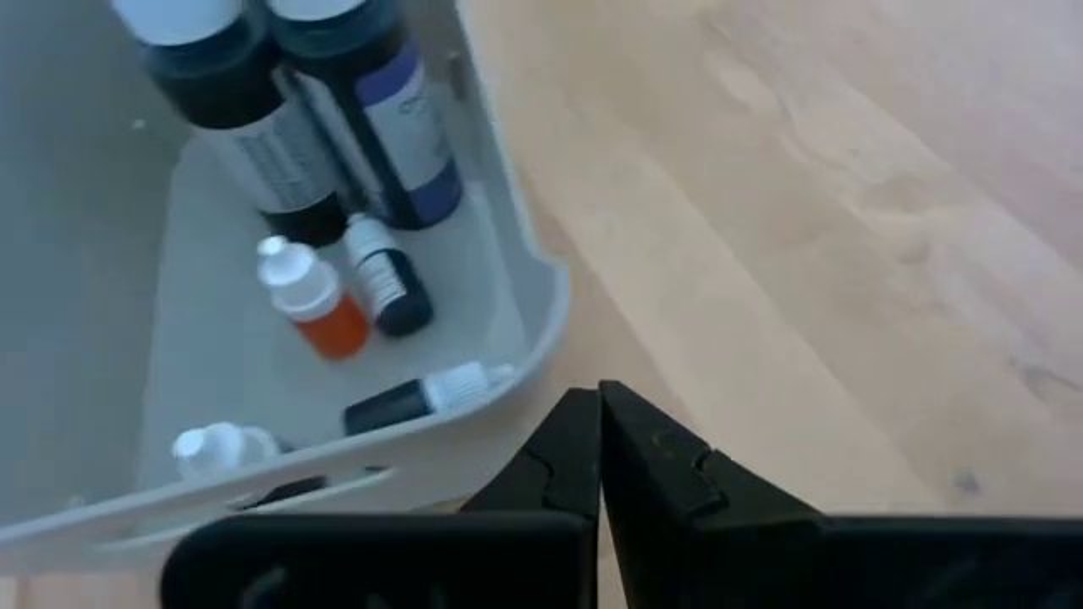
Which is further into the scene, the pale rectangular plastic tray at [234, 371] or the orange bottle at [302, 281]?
the pale rectangular plastic tray
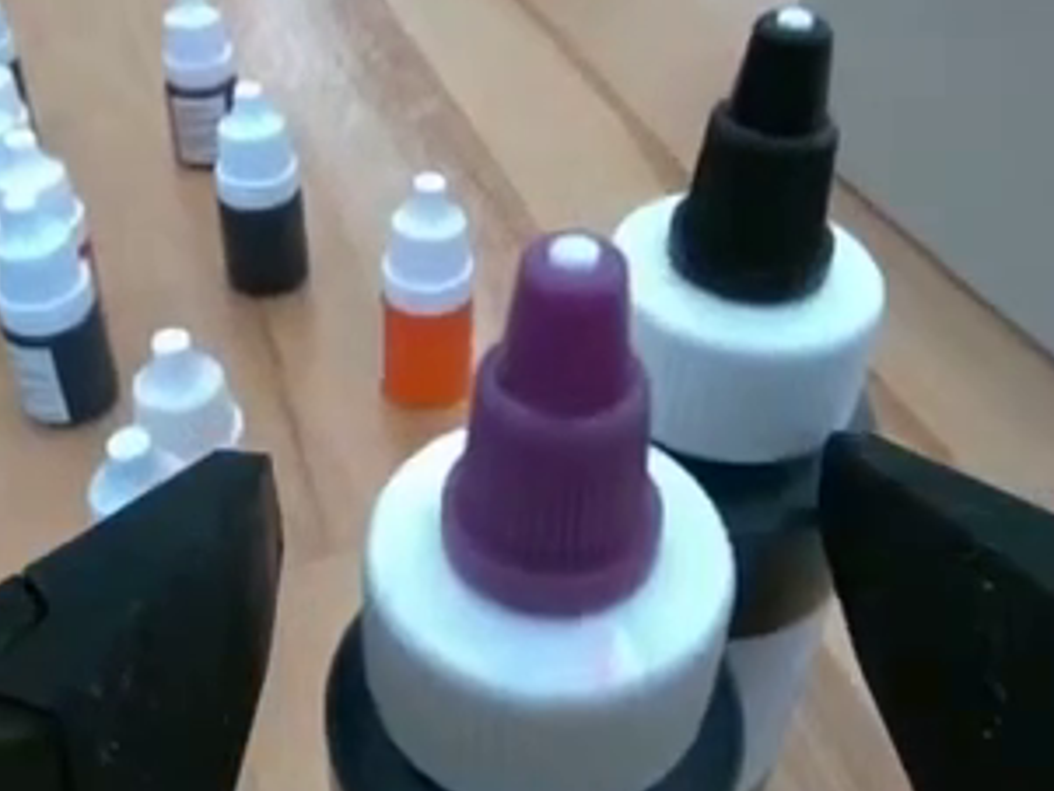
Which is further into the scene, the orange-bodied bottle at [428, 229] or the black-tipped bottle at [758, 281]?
the orange-bodied bottle
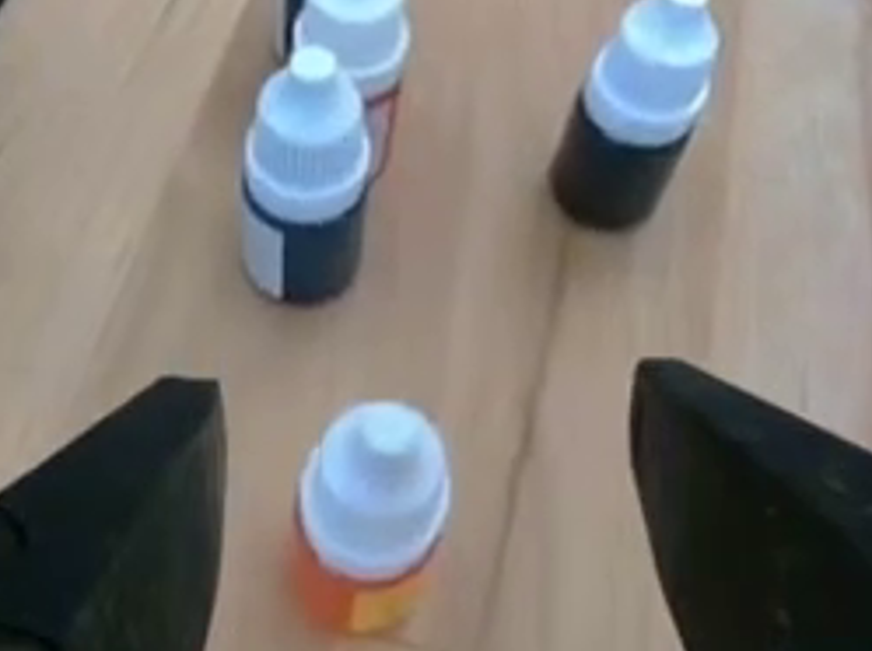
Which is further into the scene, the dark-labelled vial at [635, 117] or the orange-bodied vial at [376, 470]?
the dark-labelled vial
